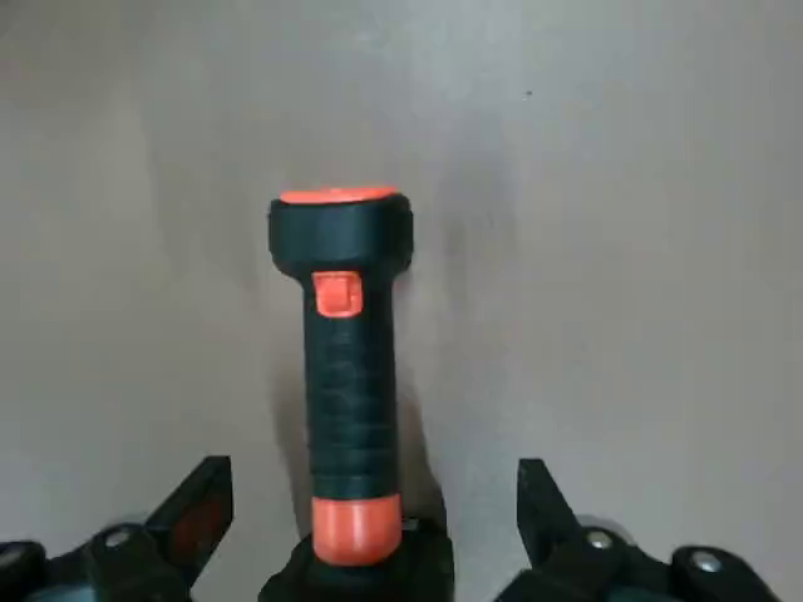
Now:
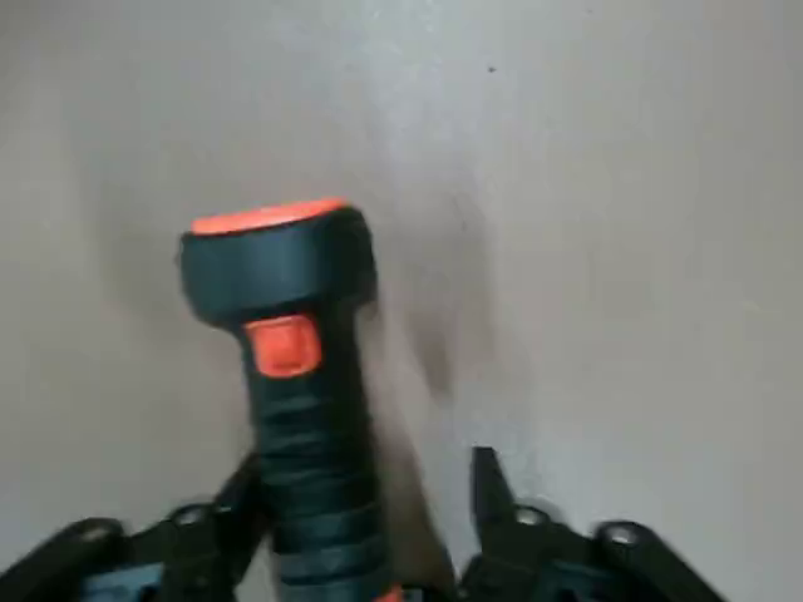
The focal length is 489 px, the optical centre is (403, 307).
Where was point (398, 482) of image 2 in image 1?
[408, 429]
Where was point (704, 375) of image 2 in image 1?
[674, 371]
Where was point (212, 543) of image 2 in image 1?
on the gripper
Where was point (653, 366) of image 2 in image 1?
[632, 359]
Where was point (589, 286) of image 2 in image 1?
[586, 285]
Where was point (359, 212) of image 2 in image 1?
[407, 200]
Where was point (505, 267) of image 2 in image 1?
[518, 261]
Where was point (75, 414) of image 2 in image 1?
[149, 341]
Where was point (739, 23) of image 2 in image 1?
[739, 80]
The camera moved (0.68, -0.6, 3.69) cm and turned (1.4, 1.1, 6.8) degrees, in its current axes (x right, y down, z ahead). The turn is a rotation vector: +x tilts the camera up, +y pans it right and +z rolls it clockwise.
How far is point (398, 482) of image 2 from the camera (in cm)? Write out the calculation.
Match in image 1: (408, 429)
Lens distortion: small
Corrected for the turn = (408, 429) rotated by (-1.4, -1.1, -6.8) degrees = (414, 441)
Parallax in y = 441 - 482 = -41 px
Pixels from centre = 441 - 307 = 134 px
Depth = (focal length * move down - pixels from centre * move ahead) / parallax = (489 * (-0.6) - 134 * 3.69) / (-41) = (-293.4 - 494.46) / (-41) = -787.86 / (-41) = 19.2 cm
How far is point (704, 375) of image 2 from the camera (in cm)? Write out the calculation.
Match in image 1: (674, 371)
Lens distortion: small
Corrected for the turn = (674, 371) rotated by (-1.4, -1.1, -6.8) degrees = (669, 351)
Parallax in x = 669 - 704 = -35 px
Pixels from centre = 669 - 403 = 266 px
Depth = (focal length * move right - pixels from centre * move ahead) / parallax = (489 * 0.68 - 266 * 3.69) / (-35) = (332.52 - 981.54) / (-35) = -649.02 / (-35) = 18.5 cm
